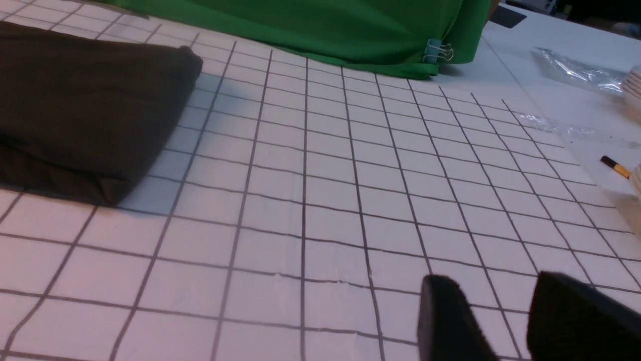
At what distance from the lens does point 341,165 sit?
16.77 inches

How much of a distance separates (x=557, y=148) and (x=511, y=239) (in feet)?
0.782

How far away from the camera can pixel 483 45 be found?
869mm

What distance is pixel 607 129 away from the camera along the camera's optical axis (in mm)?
664

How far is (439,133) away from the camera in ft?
1.733

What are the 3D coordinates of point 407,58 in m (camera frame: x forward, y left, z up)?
(0.644, -0.110, 0.184)

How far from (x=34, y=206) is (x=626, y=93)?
78.5 cm

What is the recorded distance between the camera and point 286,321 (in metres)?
0.275

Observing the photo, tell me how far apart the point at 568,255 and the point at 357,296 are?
0.211m

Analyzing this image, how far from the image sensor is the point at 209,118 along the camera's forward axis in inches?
17.07

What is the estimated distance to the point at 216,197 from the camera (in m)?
0.348

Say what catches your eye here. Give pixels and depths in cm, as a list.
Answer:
- tablecloth (320,200): 37.8 cm
- small yellow-and-black stick (615,167): 55.6 cm

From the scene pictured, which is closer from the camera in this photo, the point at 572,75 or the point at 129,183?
the point at 129,183

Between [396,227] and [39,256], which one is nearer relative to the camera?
[39,256]

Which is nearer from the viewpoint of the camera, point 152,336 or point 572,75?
point 152,336

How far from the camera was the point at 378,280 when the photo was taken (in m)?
0.320

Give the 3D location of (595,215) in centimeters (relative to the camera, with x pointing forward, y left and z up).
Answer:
(46.1, -26.8, -2.7)

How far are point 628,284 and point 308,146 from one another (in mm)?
303
